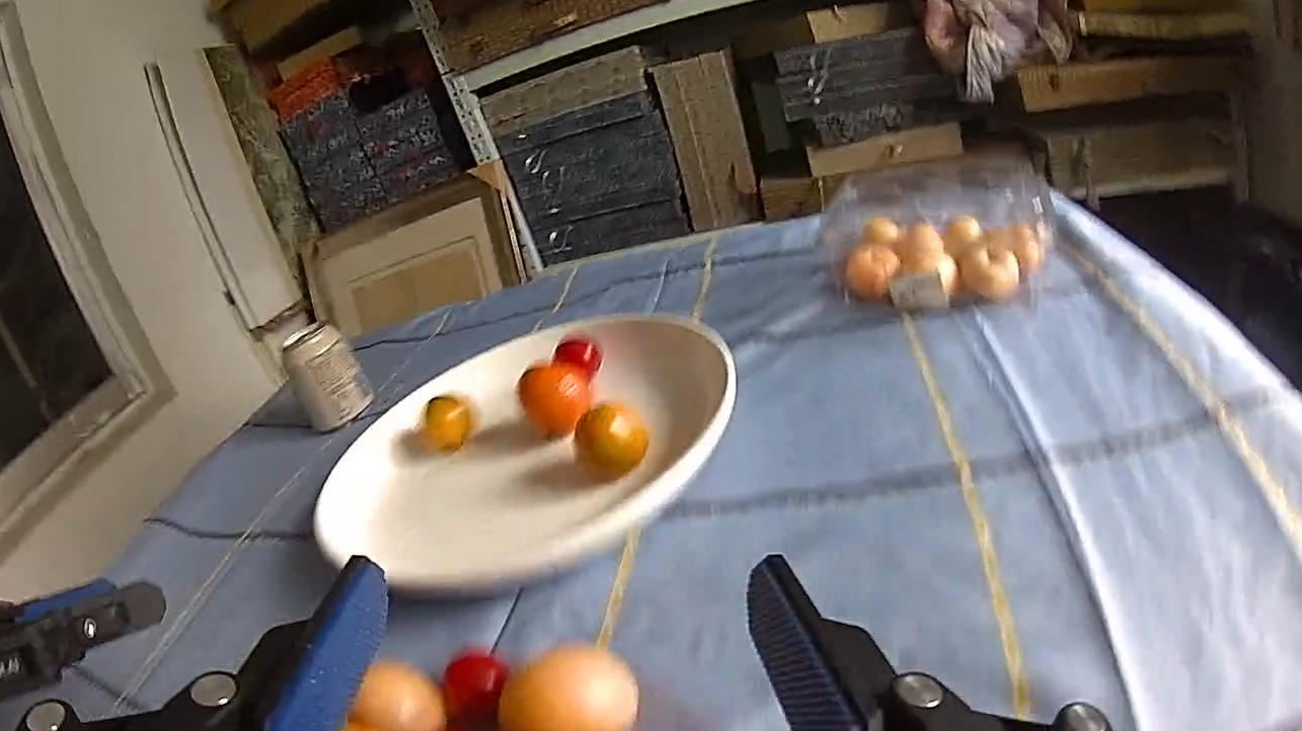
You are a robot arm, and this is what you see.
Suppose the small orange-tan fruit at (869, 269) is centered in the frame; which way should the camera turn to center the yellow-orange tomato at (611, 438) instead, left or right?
left
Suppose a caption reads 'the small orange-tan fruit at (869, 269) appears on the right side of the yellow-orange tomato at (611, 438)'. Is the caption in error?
no
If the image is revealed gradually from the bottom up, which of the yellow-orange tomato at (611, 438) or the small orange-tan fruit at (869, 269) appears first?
the yellow-orange tomato
